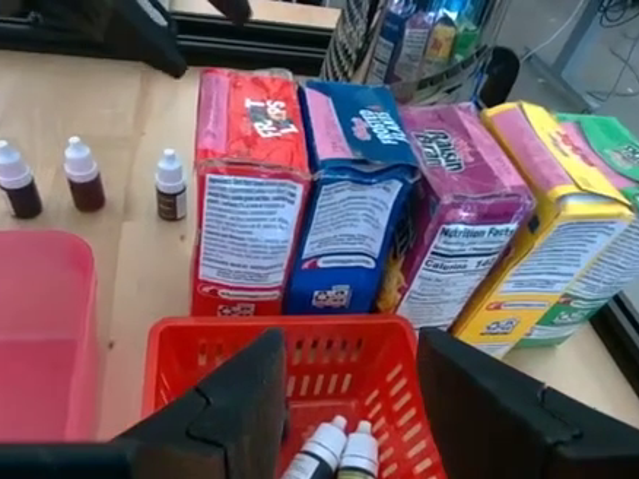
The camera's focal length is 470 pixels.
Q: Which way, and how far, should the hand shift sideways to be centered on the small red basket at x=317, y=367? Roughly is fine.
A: left: 5mm
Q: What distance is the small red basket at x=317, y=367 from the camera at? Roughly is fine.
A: 222mm
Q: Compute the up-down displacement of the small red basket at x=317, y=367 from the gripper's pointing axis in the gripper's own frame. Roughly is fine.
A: down: 67mm
